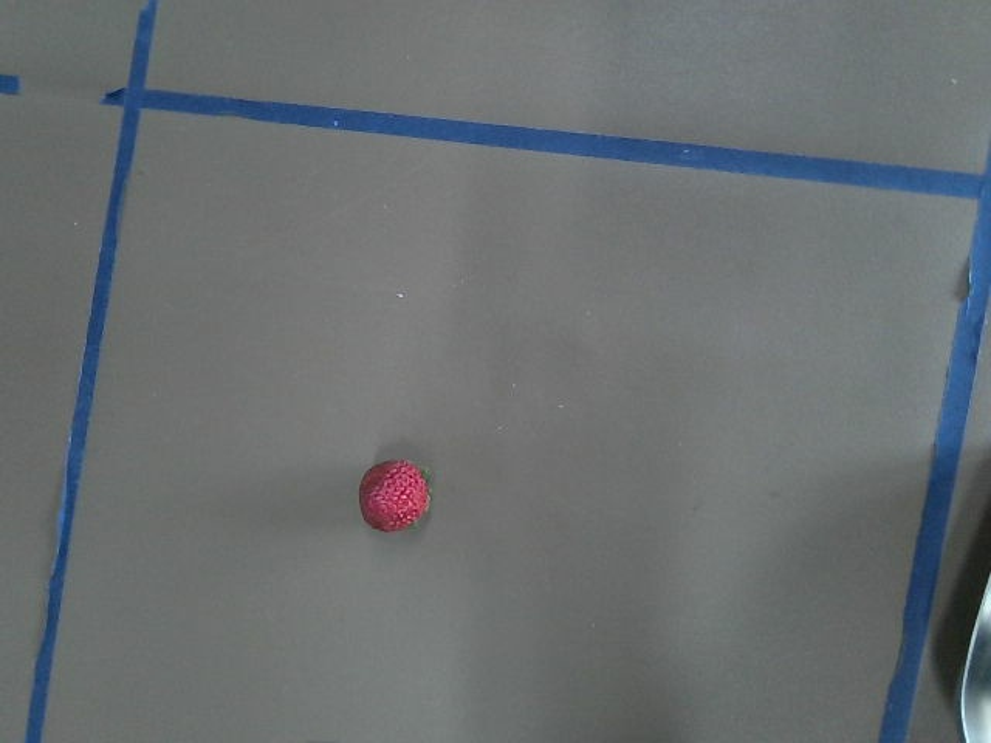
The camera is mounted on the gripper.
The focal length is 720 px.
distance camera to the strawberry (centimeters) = 30.9
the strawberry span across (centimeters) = 3.0
